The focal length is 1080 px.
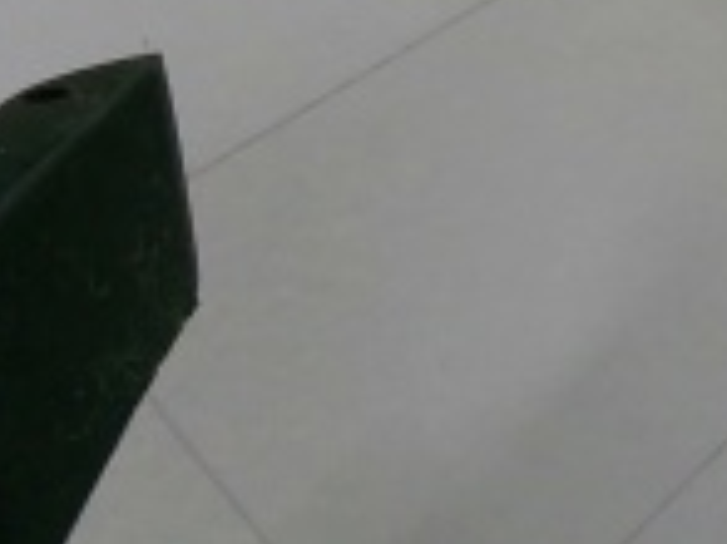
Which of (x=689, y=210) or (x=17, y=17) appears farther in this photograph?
(x=17, y=17)

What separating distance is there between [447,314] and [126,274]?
0.09 meters

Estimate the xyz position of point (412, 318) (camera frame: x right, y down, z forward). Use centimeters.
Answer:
(0.8, 0.7, 17.2)

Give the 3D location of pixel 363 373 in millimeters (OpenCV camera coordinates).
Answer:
(1, 15, 168)

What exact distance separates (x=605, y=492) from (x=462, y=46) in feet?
0.29

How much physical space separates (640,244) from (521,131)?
31 millimetres

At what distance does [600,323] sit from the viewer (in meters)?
0.17

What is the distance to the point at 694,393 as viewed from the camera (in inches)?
6.33

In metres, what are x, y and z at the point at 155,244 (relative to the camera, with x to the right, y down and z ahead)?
(-0.017, -0.002, 0.097)

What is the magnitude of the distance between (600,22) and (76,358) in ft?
0.48

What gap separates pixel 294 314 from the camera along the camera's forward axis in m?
0.17

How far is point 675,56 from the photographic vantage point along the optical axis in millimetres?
197

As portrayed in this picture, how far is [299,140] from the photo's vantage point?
192mm

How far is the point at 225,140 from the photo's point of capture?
193 millimetres

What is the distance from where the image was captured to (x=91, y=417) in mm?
87

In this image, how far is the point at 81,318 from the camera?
0.09 meters

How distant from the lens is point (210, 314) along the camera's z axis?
0.18m

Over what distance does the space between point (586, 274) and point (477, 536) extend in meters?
0.05

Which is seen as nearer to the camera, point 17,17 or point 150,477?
point 150,477

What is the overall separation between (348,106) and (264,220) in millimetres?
27
